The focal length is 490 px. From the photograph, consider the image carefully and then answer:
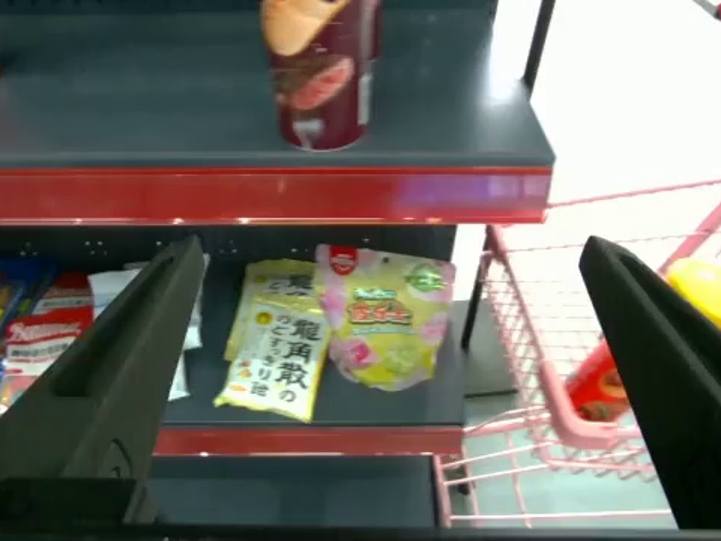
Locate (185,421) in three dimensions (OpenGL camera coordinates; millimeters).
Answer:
(-233, -201, -654)

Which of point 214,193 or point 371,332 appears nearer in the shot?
point 214,193

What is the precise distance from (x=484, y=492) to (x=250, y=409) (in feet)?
2.116

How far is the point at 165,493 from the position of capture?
0.967 meters

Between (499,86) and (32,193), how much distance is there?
365 millimetres

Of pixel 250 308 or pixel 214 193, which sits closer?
pixel 214 193

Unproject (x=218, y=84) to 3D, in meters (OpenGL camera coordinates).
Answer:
(-0.124, 0.160, -0.427)

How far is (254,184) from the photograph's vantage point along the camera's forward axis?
0.340m

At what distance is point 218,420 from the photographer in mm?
655

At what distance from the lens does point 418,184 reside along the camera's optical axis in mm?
342

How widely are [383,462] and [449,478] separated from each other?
15.4cm

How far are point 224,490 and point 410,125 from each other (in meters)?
0.868

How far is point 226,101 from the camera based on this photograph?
0.405 meters

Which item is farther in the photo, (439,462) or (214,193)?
(439,462)

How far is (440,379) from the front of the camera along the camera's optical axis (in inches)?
27.26

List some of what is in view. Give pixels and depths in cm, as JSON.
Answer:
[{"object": "cart", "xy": [576, 427], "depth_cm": 42.9}, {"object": "maroon can", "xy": [320, 68], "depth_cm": 30.0}]

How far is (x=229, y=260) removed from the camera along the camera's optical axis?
0.835 metres

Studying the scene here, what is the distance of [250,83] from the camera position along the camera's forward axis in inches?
16.84
